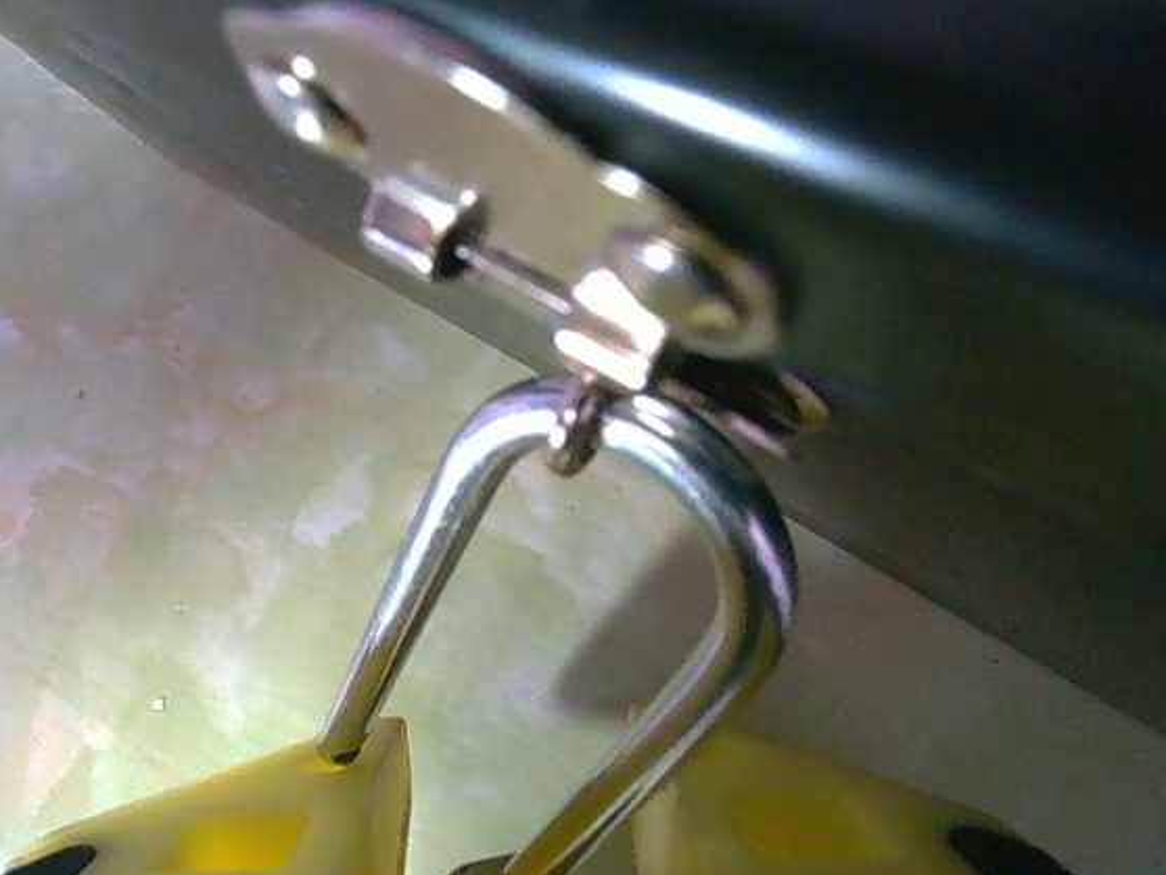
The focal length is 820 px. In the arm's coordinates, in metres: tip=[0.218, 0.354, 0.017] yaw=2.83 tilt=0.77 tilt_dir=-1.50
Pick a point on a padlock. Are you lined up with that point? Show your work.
Padlock: pixel (418, 581)
Going straight down, the gripper lands at: (538, 745)
Gap right in the picture: about 0.006 m (as if seen from straight overhead; perspective puts the point's pixel left of the landing spot)
Gap up in the picture: about 0.016 m
Picture right, in the arm's axes = (cos(yaw), sin(yaw)) = (cos(2.83), sin(2.83)) = (-0.952, 0.307)
Picture up, in the arm's axes = (-sin(yaw), cos(yaw)) = (-0.307, -0.952)
Move = gap right * picture right + gap up * picture up = 0.006 * (-0.952, 0.307) + 0.016 * (-0.307, -0.952) = (-0.011, -0.013) m
Goal = tip + move = (0.218, 0.354) + (-0.011, -0.013) = (0.207, 0.341) m
Length of the move = sqrt((-0.011)^2 + (-0.013)^2) = 0.017 m
Lined up (within 0.02 m)? 0.017 < 0.02, so yes
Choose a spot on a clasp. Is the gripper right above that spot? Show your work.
Clasp: pixel (498, 245)
Going straight down, the gripper lands at: (538, 745)
Gap right in the picture: about 0.018 m (as if seen from straight overhead; perspective puts the point's pixel left of the landing spot)
Gap up in the picture: about 0.034 m
Picture right, in the arm's axes = (cos(yaw), sin(yaw)) = (cos(2.83), sin(2.83)) = (-0.952, 0.307)
Picture up, in the arm's axes = (-sin(yaw), cos(yaw)) = (-0.307, -0.952)
Move = gap right * picture right + gap up * picture up = 0.018 * (-0.952, 0.307) + 0.034 * (-0.307, -0.952) = (-0.028, -0.027) m
Goal = tip + move = (0.218, 0.354) + (-0.028, -0.027) = (0.190, 0.327) m
Length of the move = sqrt((-0.028)^2 + (-0.027)^2) = 0.039 m
Lined up (within 0.02 m)? 0.039 >= 0.02, so no
